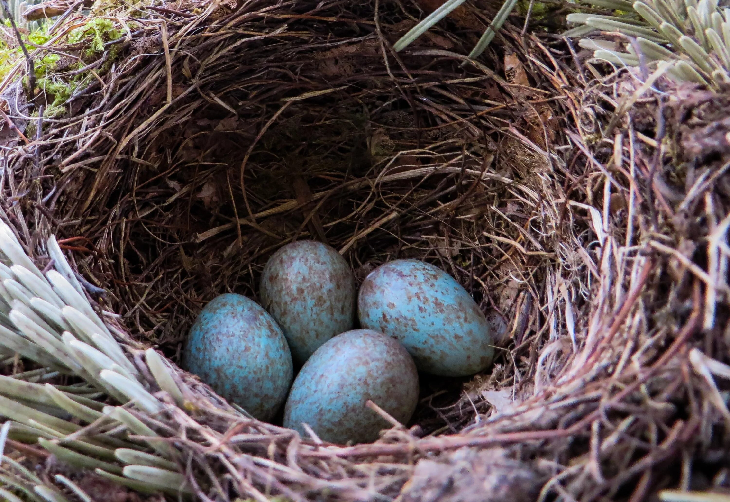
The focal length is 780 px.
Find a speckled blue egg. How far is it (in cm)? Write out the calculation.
Pixel: (352, 387)
Edge pixels: (284, 421), (412, 360)
Size in the image = √((412 - 284)² + (421 - 360)²) = 142 px
Real size ≈ 2.7 cm
Depth = focal length · real size / size in the image = 780 · 2.7 / 142 = 14.8 cm
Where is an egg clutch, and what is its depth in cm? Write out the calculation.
Pixel: (332, 346)
Edge pixels: (183, 354), (488, 328)
Size in the image = √((488 - 183)² + (354 - 328)²) = 306 px
Real size ≈ 6.2 cm
Depth = focal length · real size / size in the image = 780 · 6.2 / 306 = 15.8 cm
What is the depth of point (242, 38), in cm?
16.6
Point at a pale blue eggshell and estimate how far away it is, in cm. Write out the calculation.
Pixel: (426, 316)
Edge pixels: (369, 274), (490, 363)
Size in the image = √((490 - 369)² + (363 - 274)²) = 150 px
Real size ≈ 3.1 cm
Depth = focal length · real size / size in the image = 780 · 3.1 / 150 = 16.1 cm
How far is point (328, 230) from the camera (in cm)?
19.1
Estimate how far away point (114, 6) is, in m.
0.168
